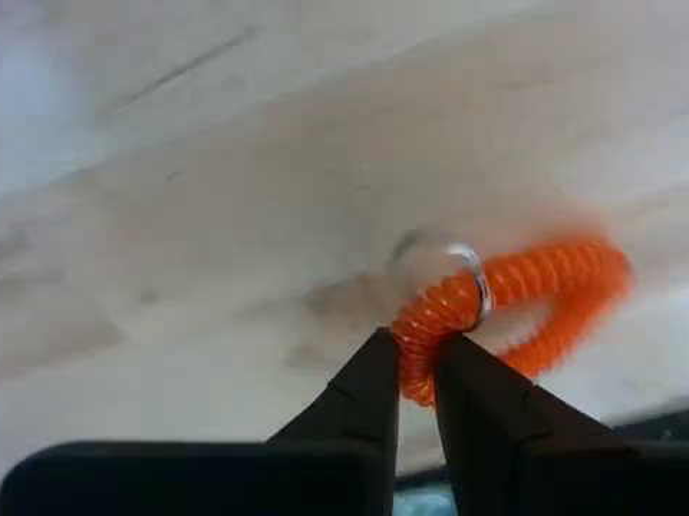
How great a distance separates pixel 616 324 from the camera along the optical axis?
12.6 cm

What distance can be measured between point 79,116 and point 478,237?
8.1 cm

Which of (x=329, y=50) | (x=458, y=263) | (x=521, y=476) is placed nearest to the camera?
(x=521, y=476)

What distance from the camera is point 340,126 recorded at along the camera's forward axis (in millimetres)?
86

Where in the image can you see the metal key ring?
[483, 293]

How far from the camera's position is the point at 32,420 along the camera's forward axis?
0.145 metres

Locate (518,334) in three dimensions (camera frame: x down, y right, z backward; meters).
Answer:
(0.019, 0.043, -0.112)

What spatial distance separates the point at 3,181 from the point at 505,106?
96 mm

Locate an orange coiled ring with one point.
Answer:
(528, 293)

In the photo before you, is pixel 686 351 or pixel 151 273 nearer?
pixel 151 273

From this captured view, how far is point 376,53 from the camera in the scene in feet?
0.256

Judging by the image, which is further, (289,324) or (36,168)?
(289,324)

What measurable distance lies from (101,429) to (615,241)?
159 millimetres

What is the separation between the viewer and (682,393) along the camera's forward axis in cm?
15.1

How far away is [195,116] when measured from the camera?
8.4 cm

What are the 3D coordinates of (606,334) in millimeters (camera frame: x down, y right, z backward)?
(22, 75, -128)

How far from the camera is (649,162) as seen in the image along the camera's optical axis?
9.2 cm

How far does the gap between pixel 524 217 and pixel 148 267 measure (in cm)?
8.5

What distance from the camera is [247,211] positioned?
3.86 inches
